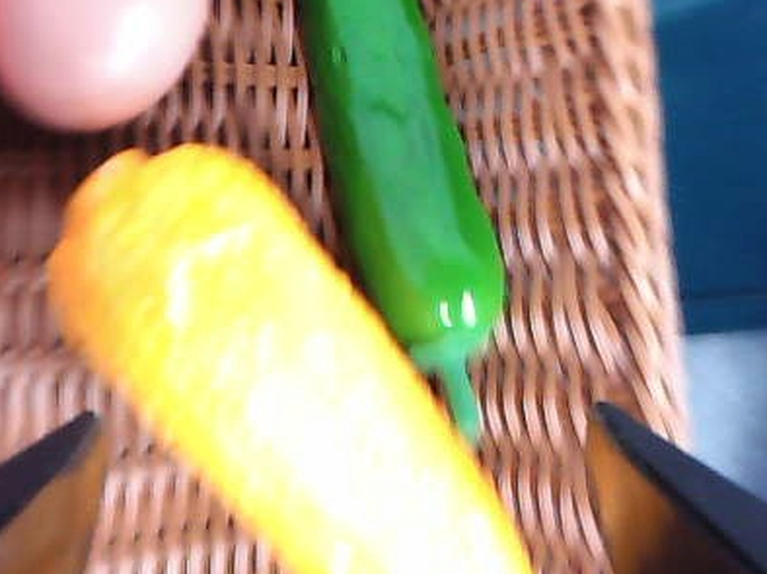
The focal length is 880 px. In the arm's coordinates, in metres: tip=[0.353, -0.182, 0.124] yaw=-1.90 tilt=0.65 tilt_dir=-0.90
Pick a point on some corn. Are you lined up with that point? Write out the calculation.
Corn: pixel (296, 405)
Spot straight below the gripper: (272, 419)
Offset right in the picture ≈ 0.004 m
Offset up in the picture ≈ 0.003 m
Picture right, in the arm's axes = (cos(yaw), sin(yaw)) = (cos(-1.90), sin(-1.90)) = (-0.323, -0.946)
Picture up, in the arm's axes = (-sin(yaw), cos(yaw)) = (0.946, -0.323)
Move = offset right × picture right + offset up × picture up = 0.004 × (-0.323, -0.946) + 0.003 × (0.946, -0.323) = (0.002, -0.005) m
Goal = tip + move = (0.353, -0.182) + (0.002, -0.005) = (0.355, -0.187) m
Length of the move = √(0.002² + (-0.005)²) = 0.005 m
Lined up (within 0.02 m)? 0.005 < 0.02, so yes
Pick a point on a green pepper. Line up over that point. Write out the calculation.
Green pepper: pixel (396, 123)
Spot straight below the gripper: (272, 419)
Offset right in the picture ≈ 0.031 m
Offset up in the picture ≈ 0.061 m
Picture right, in the arm's axes = (cos(yaw), sin(yaw)) = (cos(-1.90), sin(-1.90)) = (-0.323, -0.946)
Picture up, in the arm's axes = (-sin(yaw), cos(yaw)) = (0.946, -0.323)
Move = offset right × picture right + offset up × picture up = 0.031 × (-0.323, -0.946) + 0.061 × (0.946, -0.323) = (0.048, -0.049) m
Goal = tip + move = (0.353, -0.182) + (0.048, -0.049) = (0.401, -0.231) m
Length of the move = √(0.048² + (-0.049)²) = 0.069 m
Lined up before moving (within 0.02 m)? 0.069 ≥ 0.02, so no
